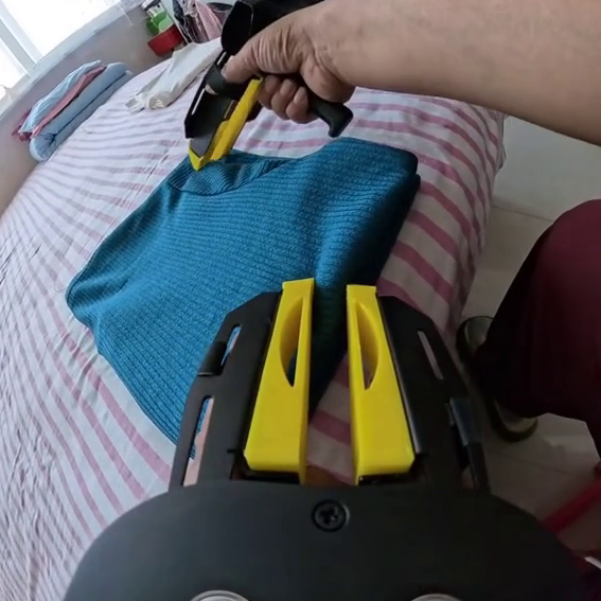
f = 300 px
What's the range from the camera to the point at 448,183? Report lengths in inches.
Approx. 11.0 inches

Tell me how far into the scene the point at 176,302 sits, measured from the camera. Report lengths in inches.
Approx. 10.4 inches

Looking at this photo, what's the depth of the point at 111,340? Report lengths in inches.
Approx. 10.7 inches

What's the spatial distance between the point at 448,183 and the point at 69,357? Report lengths in inches.
Approx. 21.9 inches

distance camera the point at 151,358
Report lengths in inches.
Approx. 9.5 inches

Estimate depth: the point at 422,434. Report lengths in inches.
Approx. 2.6 inches

Looking at this photo, what's the depth of the point at 445,127? Report lengths in inches.
Approx. 11.8 inches

